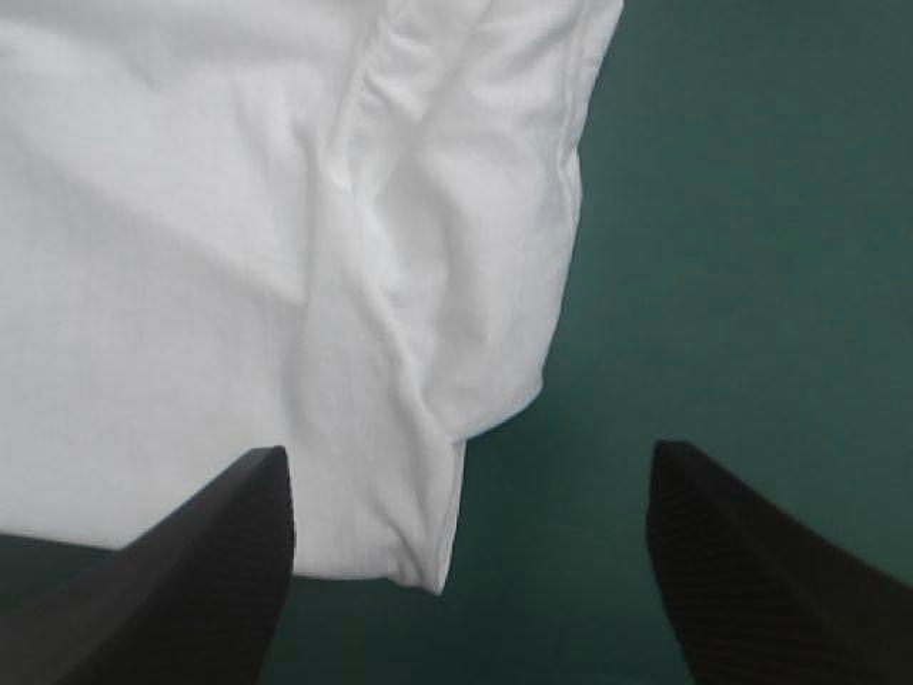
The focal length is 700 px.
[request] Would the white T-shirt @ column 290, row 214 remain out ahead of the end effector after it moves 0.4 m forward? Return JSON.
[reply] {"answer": false}
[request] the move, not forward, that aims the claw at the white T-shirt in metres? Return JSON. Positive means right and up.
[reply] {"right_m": -0.069, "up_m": 0.008}
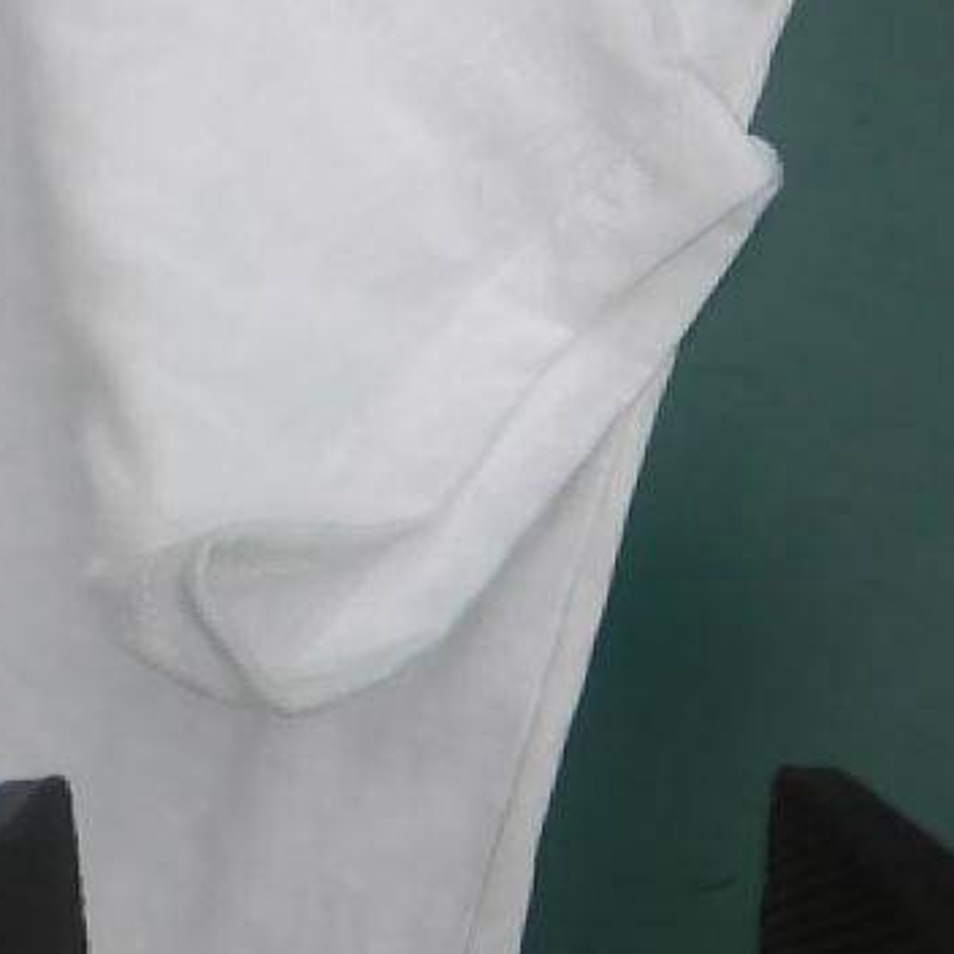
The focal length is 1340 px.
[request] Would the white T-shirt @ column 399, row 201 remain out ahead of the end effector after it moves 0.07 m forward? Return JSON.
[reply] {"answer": true}
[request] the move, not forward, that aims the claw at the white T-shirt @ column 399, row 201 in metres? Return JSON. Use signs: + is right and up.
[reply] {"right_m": -0.001, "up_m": 0.038}
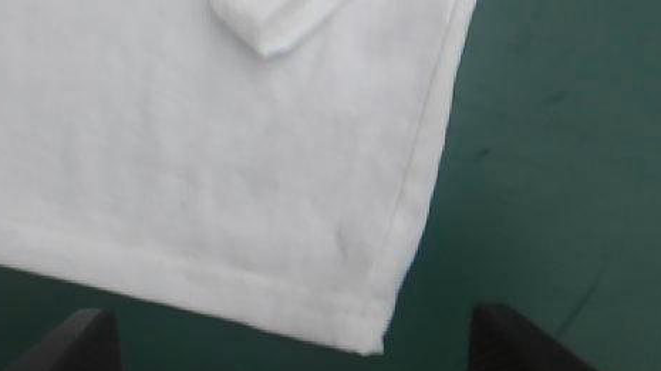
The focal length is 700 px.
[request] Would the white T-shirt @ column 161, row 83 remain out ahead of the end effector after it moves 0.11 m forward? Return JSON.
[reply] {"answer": true}
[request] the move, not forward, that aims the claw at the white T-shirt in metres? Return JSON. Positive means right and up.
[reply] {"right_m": -0.050, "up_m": 0.006}
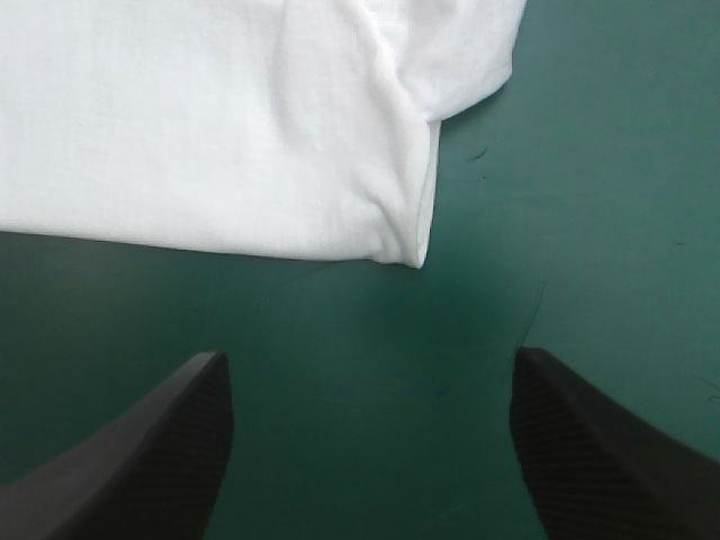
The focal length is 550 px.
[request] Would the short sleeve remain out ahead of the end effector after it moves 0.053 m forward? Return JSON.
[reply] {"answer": true}
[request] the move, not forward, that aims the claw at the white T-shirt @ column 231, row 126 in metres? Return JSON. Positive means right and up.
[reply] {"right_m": -0.059, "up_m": 0.034}
